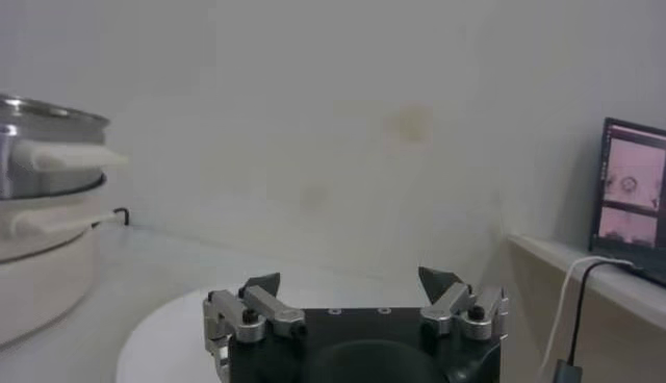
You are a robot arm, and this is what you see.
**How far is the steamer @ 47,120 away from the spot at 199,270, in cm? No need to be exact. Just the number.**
33

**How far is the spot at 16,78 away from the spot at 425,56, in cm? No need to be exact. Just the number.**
79

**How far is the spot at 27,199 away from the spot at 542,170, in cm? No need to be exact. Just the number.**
79

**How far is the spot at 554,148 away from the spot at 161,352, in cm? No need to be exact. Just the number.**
74

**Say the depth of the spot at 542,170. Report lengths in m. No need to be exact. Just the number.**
0.68

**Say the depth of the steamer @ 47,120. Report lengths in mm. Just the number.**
306

